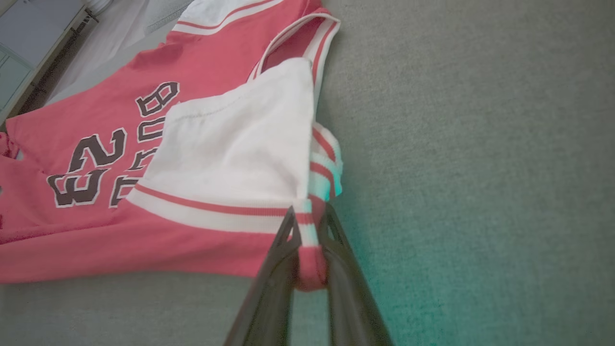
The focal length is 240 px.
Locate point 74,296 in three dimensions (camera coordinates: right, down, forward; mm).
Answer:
(-200, 90, 193)

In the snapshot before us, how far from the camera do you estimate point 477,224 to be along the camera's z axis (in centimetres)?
11.1

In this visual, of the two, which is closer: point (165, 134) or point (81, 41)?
point (165, 134)

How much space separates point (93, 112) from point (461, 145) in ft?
1.159

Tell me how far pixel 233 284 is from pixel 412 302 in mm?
102

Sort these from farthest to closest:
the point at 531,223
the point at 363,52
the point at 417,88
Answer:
the point at 363,52 → the point at 417,88 → the point at 531,223

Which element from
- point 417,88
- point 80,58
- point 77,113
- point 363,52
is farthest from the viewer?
point 80,58

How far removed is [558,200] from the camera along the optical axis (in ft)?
0.337

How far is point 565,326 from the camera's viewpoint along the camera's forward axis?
0.303 feet

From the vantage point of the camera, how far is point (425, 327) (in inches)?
4.35

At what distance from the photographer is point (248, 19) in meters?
0.208

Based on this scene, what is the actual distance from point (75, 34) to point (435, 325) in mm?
3583

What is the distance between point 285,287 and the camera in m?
0.069

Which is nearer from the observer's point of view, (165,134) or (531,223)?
(531,223)

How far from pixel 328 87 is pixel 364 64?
29mm

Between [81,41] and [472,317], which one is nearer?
[472,317]

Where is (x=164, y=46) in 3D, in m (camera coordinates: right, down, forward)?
(-0.149, -0.152, 0.240)

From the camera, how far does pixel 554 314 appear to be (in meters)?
0.094

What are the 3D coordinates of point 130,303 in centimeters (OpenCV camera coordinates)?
(-13.1, 8.3, 17.0)

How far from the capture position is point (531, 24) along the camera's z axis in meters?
0.131

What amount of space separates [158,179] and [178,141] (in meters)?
0.030

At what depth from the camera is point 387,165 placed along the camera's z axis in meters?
0.133

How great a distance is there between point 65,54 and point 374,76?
345.2 cm
